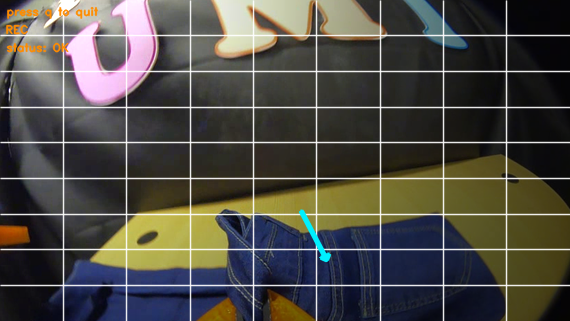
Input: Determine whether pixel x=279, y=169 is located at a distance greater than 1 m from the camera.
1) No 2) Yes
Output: 1) No
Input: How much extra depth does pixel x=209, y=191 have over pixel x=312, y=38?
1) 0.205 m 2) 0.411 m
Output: 1) 0.205 m
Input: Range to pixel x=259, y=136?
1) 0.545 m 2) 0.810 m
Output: 1) 0.545 m
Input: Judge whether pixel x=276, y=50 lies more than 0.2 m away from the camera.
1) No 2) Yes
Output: 2) Yes
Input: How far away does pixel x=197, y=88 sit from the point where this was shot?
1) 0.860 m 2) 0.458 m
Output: 2) 0.458 m
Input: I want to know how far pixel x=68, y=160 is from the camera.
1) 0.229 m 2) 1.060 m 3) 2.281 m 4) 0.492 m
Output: 4) 0.492 m
